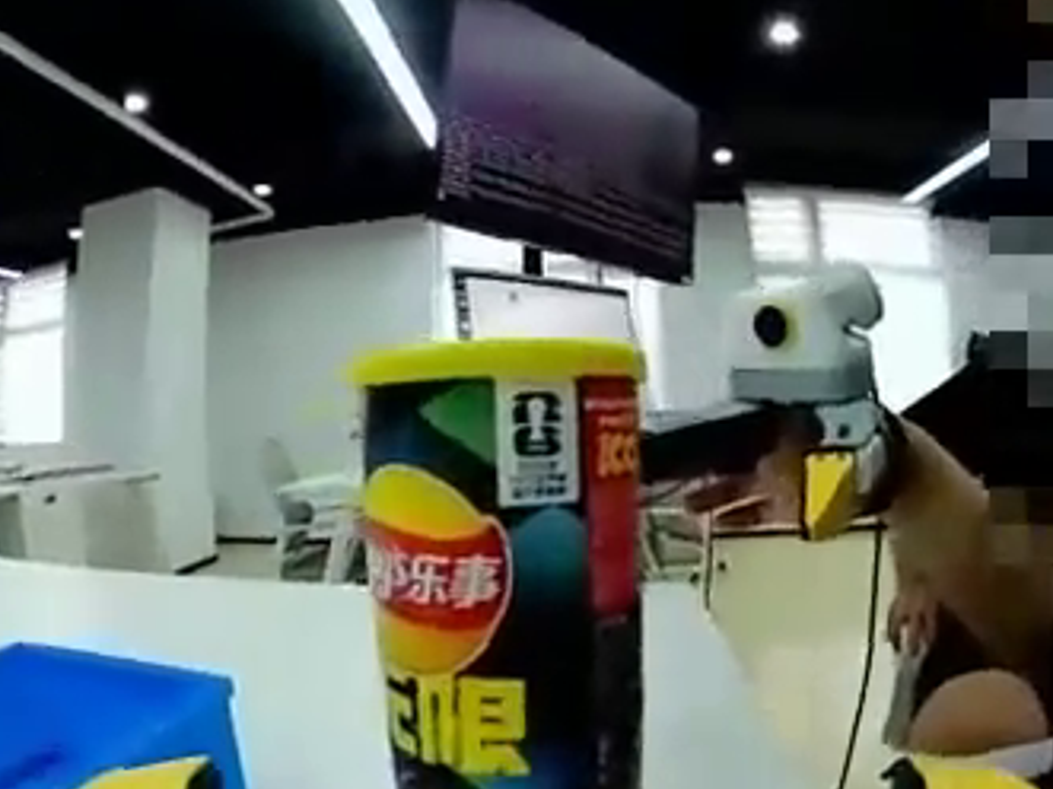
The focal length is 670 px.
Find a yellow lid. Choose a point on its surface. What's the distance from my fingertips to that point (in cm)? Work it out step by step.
Where the fingertips would meet: pixel (540, 710), depth: about 12.4 cm
Yellow lid: pixel (485, 357), depth: about 12.6 cm
Forward = object depth - fingertip depth = 12.6 - 12.4 = 0.2 cm
Right of the fingertips: about -1.0 cm
Down from the fingertips: about -6.8 cm
Straight-line distance = sqrt(forward^2 + right^2 + down^2) = sqrt(0.2^2 + (-1.0)^2 + (-6.8)^2) = 6.9 cm
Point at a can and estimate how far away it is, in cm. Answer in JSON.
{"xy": [501, 440], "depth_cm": 12.7}
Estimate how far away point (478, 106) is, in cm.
81.5
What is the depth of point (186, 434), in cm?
409.0
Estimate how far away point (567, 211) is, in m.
0.96
